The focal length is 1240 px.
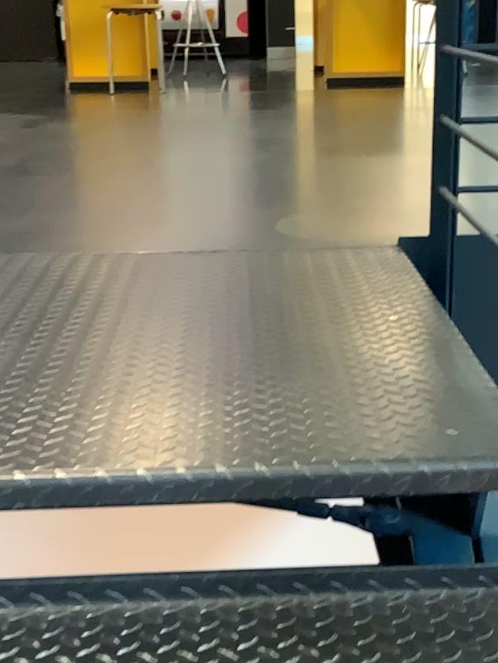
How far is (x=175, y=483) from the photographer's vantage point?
1.36m

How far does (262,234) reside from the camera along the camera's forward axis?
9.19 ft

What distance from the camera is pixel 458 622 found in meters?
1.37

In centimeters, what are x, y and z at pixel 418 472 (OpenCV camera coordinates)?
(19, 16, 140)

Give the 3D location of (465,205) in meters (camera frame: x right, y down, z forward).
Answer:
(0.53, -0.31, 3.06)

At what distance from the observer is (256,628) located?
1375mm

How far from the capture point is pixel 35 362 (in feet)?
6.03

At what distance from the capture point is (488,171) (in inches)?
126

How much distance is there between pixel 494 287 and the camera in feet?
8.90

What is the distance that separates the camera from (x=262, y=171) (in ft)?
12.2

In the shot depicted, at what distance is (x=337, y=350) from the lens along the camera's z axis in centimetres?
188
